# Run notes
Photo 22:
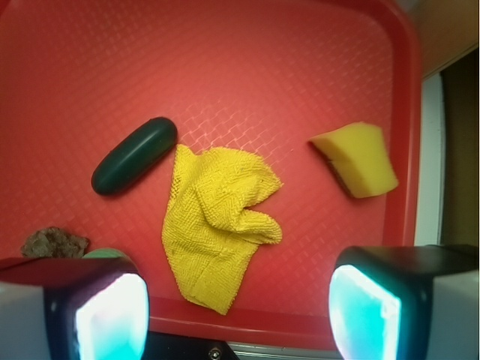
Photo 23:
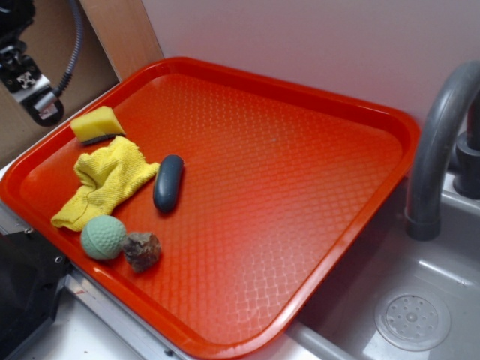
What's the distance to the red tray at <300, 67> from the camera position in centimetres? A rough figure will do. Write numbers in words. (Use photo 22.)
Twenty centimetres

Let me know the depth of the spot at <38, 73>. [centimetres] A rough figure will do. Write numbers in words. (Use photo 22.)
Eighteen centimetres

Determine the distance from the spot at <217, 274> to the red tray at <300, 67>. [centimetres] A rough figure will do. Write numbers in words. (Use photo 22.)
Eighteen centimetres

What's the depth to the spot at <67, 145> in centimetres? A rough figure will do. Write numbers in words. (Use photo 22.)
Eighteen centimetres

